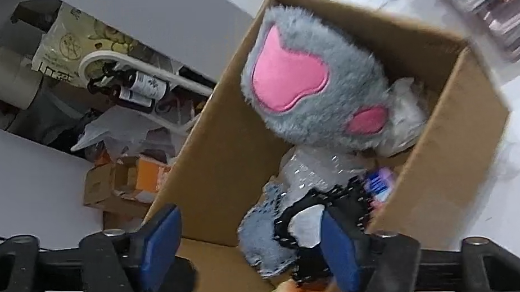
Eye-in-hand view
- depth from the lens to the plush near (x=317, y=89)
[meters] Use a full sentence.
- The plush near (x=317, y=89) sits 0.228 m from the camera.
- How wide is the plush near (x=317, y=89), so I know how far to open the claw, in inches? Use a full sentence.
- The plush near (x=317, y=89) measures 2.6 in across.
